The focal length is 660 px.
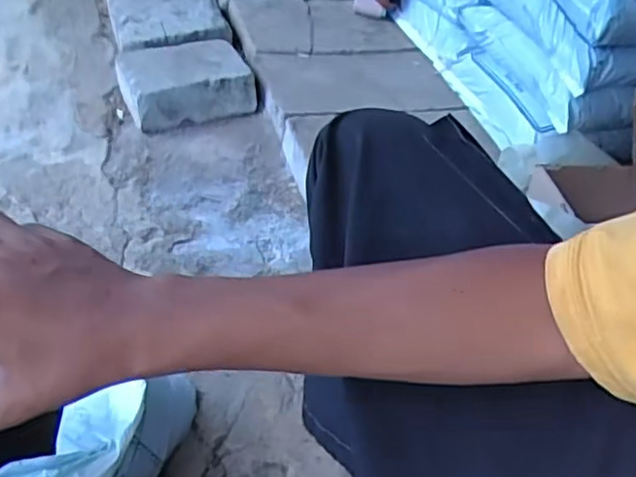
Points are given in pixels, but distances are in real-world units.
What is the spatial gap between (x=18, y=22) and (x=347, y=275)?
1.103m

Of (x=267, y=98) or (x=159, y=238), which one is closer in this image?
(x=159, y=238)

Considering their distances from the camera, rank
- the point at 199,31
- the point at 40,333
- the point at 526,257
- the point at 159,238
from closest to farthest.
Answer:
the point at 40,333 → the point at 526,257 → the point at 159,238 → the point at 199,31

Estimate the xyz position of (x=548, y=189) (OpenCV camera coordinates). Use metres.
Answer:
(0.322, -0.069, 0.923)

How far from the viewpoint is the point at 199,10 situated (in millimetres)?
1177

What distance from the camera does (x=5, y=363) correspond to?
0.331 metres

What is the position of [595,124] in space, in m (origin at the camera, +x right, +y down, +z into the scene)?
(0.408, -0.168, 0.971)

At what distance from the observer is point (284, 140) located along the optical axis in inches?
40.54

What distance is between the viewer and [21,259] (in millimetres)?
347

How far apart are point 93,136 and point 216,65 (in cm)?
22.2

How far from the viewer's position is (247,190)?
38.44 inches

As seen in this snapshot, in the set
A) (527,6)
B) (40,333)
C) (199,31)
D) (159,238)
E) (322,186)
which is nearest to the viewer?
(40,333)

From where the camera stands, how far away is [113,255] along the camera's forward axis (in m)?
0.840

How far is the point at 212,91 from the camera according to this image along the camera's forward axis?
102.1 cm

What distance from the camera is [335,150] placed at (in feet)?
1.598

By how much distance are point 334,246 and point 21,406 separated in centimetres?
24.3

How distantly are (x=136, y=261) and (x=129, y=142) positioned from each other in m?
0.245

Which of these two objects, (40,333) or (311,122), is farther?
(311,122)

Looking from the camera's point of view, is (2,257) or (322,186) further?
(322,186)

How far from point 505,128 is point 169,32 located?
576mm

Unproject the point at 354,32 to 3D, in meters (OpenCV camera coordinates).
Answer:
(0.069, -0.388, 1.247)

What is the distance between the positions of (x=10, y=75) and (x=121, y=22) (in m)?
0.204

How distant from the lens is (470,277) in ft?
1.140
